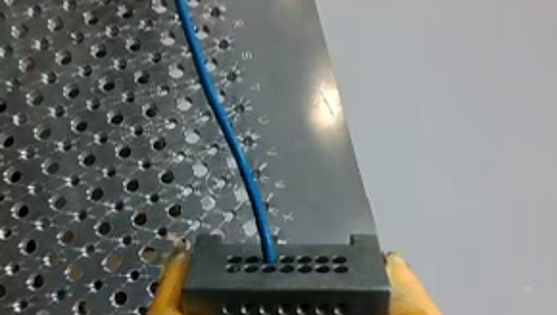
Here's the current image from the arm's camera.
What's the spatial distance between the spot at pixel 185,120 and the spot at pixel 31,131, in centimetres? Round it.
8
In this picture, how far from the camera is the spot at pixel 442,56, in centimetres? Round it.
38
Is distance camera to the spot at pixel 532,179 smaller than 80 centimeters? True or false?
True
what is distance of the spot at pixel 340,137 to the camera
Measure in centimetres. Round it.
35
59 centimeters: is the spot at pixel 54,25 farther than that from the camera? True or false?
False
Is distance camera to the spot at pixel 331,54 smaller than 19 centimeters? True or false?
False
